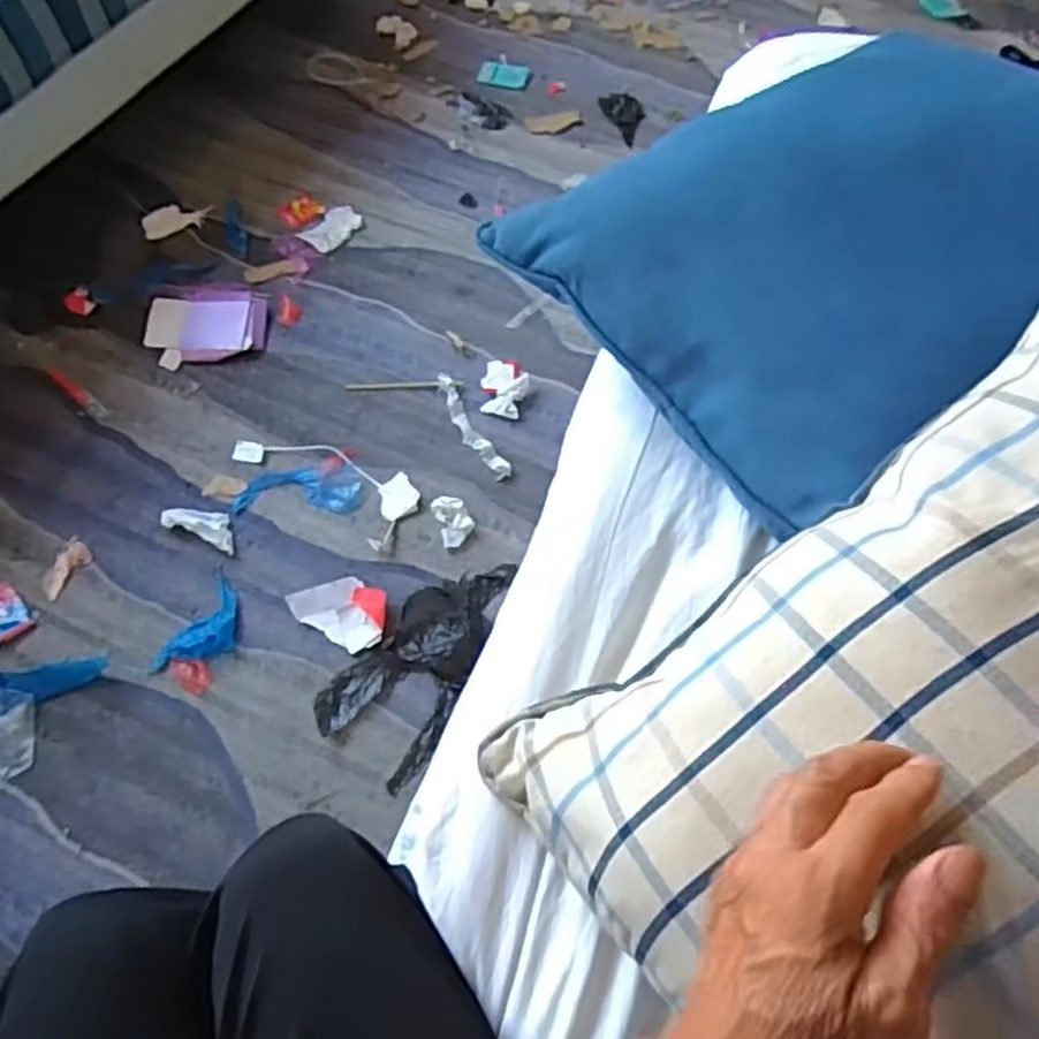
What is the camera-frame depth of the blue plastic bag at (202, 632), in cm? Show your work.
Edge pixels: (227, 581), (152, 672)
Physical span parallel to the image plane ≈ 16.1 cm
Span in the image = √((227 - 152)² + (672 - 581)²) = 118 px
Focal length ≈ 800 px
Depth = focal length · physical span / span in the image = 800 · 16.1 / 118 = 109.2 cm
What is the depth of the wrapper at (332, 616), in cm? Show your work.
Edge pixels: (285, 600), (387, 600)
Physical span parallel to the image plane ≈ 14.1 cm
Span in the image = 387 - 285 = 102 px
Depth = focal length · physical span / span in the image = 800 · 14.1 / 102 = 110.6 cm
